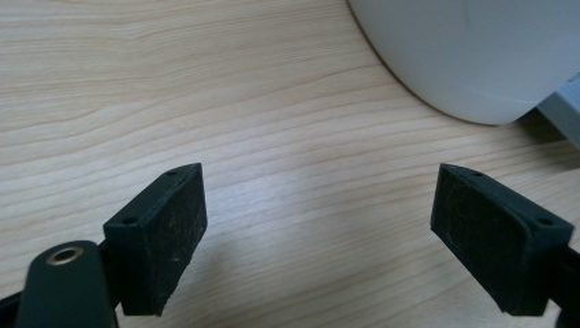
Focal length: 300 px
> Report the depth value at the surface at x=374, y=44. Tell me briefly.
The depth of the surface at x=374, y=44 is 173mm.
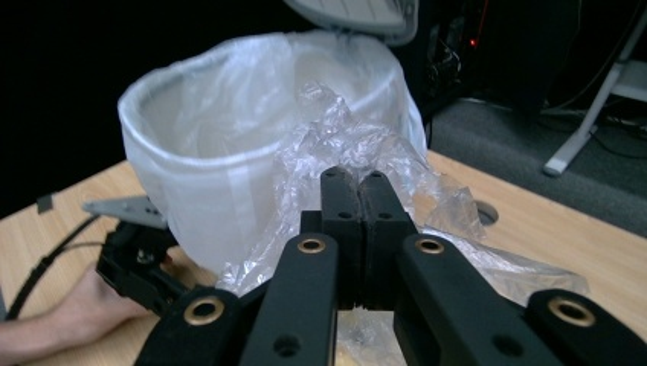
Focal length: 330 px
> Report the depth value at the surface at x=489, y=80. Tell me briefly.
The depth of the surface at x=489, y=80 is 1823mm.
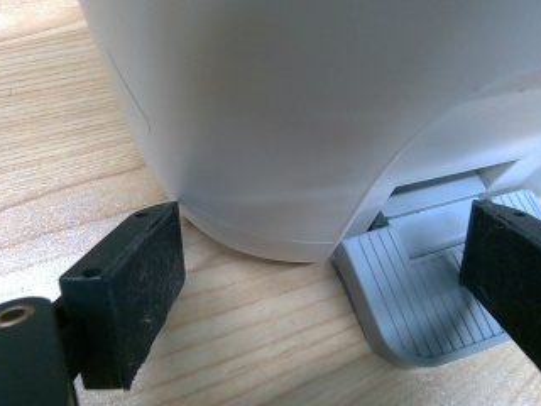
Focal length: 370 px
> Report the depth value at the surface at x=257, y=190. Tell me briefly.
The depth of the surface at x=257, y=190 is 74mm.
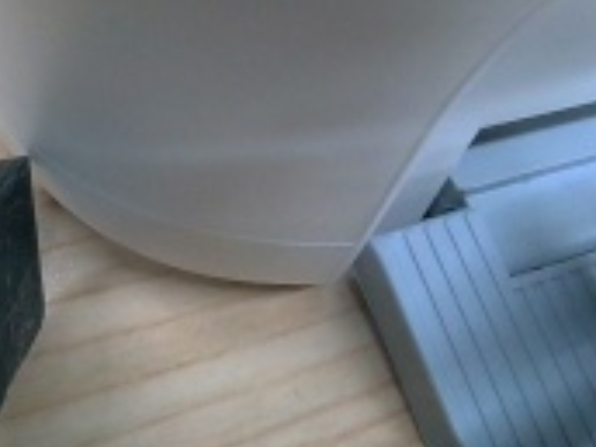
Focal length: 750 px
> Report the depth value at the surface at x=424, y=195. Tell me briefly.
The depth of the surface at x=424, y=195 is 102mm.
